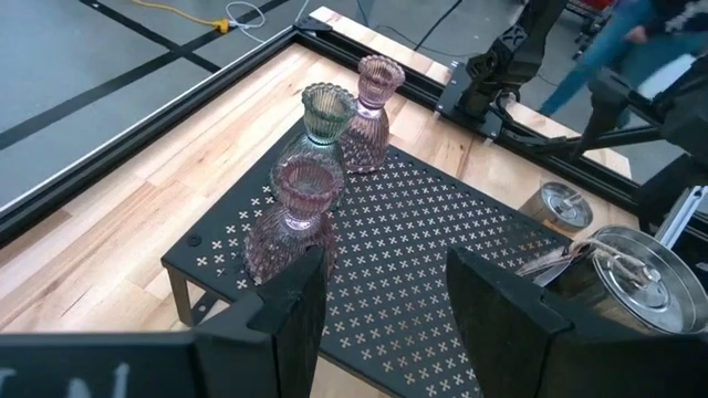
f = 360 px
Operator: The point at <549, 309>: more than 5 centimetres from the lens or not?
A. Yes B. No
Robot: A. Yes
